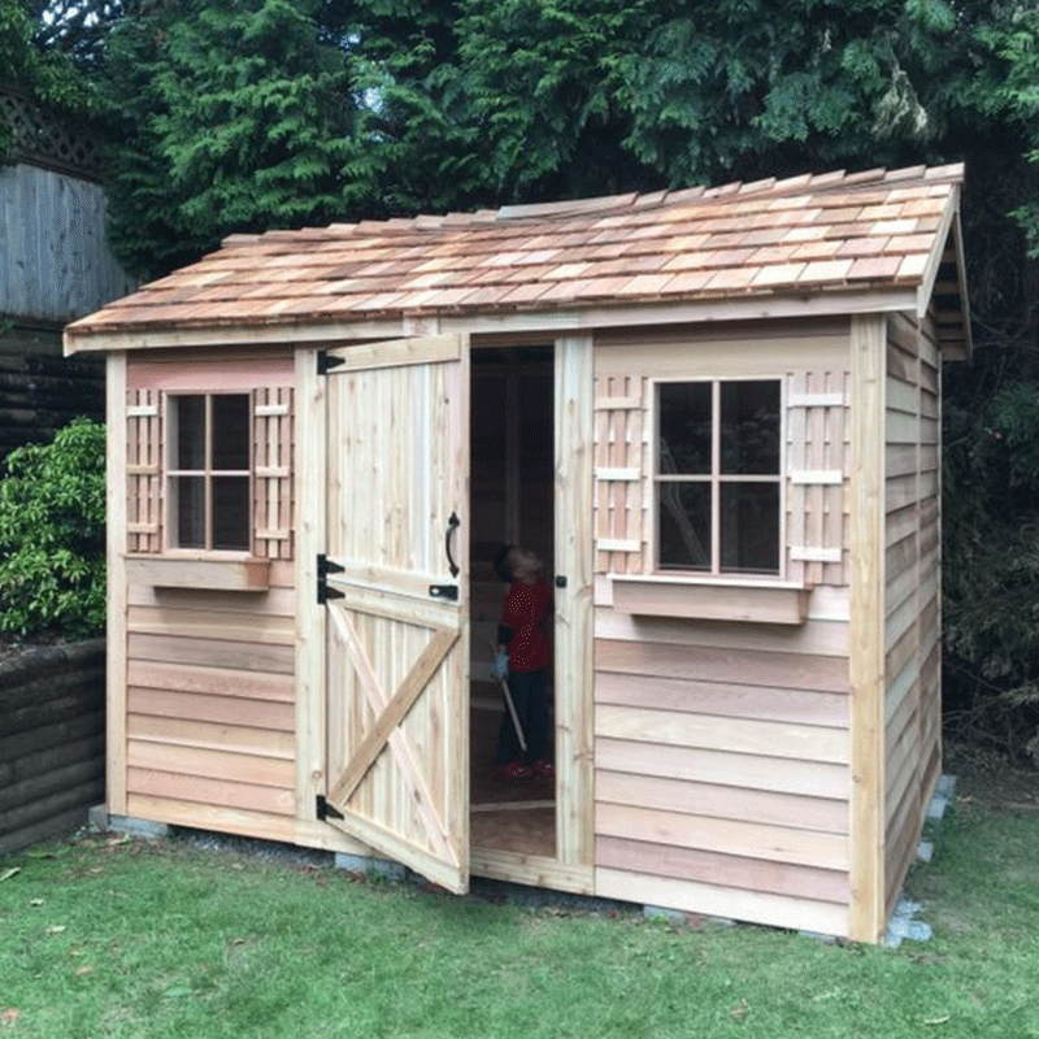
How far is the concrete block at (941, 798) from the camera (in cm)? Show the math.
Opposite edges: (951, 774), (933, 821)
Actual size ≈ 29.9 cm
Size in the image = √((951 - 933)² + (821 - 774)²) = 50 px
Focal length ≈ 1150 px
Distance from the camera = focal length × actual size / size in the image = 1150 × 29.9 / 50 = 687.7 cm
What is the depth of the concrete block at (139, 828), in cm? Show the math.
Opposite edges: (108, 822), (171, 834)
Actual size ≈ 33.4 cm
Size in the image = √((171 - 108)² + (834 - 822)²) = 64 px
Distance from the camera = focal length × actual size / size in the image = 1150 × 33.4 / 64 = 600.2 cm
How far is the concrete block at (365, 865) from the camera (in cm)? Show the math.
Opposite edges: (334, 859), (406, 873)
Actual size ≈ 34.9 cm
Size in the image = √((406 - 334)² + (873 - 859)²) = 73 px
Distance from the camera = focal length × actual size / size in the image = 1150 × 34.9 / 73 = 549.8 cm
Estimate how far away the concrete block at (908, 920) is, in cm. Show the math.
Opposite edges: (901, 898), (901, 943)
Actual size ≈ 18.7 cm
Size in the image = 943 - 898 = 45 px
Distance from the camera = focal length × actual size / size in the image = 1150 × 18.7 / 45 = 477.9 cm
